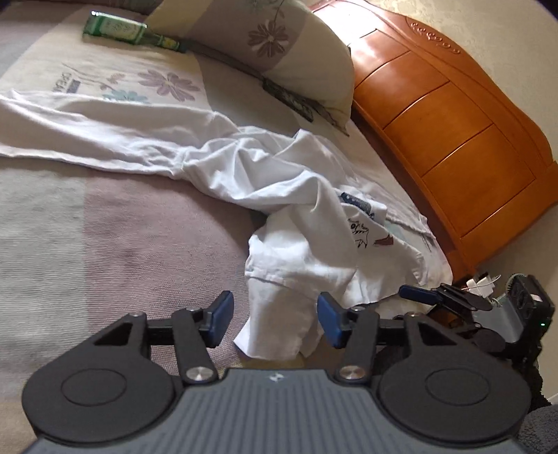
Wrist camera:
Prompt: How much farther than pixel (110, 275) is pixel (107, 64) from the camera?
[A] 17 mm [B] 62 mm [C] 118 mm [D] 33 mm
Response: C

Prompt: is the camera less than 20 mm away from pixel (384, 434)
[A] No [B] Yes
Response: A

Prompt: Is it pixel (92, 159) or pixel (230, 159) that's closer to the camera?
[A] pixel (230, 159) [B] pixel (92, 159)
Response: B

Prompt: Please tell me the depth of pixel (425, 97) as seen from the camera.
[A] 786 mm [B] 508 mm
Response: A

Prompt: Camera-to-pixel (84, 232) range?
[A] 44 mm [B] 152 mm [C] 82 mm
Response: B

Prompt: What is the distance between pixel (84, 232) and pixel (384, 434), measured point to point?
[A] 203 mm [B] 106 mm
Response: A

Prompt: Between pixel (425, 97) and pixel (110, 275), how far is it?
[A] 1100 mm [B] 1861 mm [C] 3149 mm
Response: A

